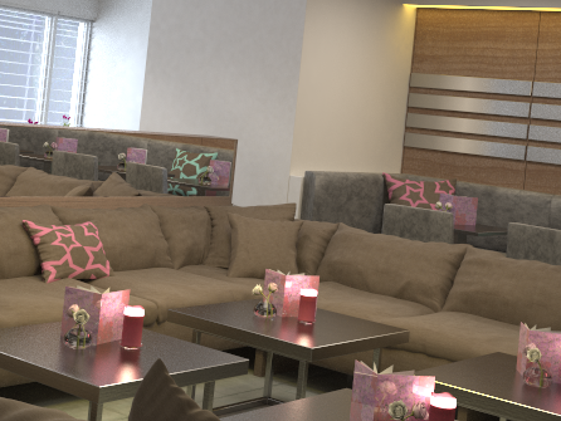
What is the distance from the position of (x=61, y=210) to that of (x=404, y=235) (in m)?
1.92

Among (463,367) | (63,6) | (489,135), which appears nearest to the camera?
(463,367)

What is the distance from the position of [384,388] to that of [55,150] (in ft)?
8.77

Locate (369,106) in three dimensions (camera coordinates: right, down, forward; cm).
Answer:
(57, -68, 723)

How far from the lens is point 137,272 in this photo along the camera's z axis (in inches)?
200

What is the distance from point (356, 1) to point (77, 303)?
12.9 ft

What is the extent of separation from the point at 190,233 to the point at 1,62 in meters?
8.29

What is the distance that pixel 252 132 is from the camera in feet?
22.2

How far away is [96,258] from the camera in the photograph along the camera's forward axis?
15.7 ft

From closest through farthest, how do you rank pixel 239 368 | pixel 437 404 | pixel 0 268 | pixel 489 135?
pixel 437 404 → pixel 239 368 → pixel 0 268 → pixel 489 135

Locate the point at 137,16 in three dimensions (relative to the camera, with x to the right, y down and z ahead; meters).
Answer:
(-1.76, -2.38, 13.51)

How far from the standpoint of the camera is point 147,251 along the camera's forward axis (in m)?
5.17

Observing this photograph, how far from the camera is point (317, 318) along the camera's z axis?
4389 mm

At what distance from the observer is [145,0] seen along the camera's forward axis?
44.1 feet

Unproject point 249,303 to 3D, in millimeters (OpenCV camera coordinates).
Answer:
(-126, 369, 4542)

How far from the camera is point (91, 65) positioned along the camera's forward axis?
1400 cm

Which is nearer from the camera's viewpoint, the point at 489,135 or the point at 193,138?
the point at 193,138

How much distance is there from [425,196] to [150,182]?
209 cm

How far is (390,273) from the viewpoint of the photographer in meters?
5.19

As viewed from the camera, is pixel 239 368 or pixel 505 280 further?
pixel 505 280

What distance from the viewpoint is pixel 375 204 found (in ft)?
23.3

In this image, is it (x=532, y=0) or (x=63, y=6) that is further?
(x=63, y=6)

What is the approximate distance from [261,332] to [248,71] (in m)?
3.07
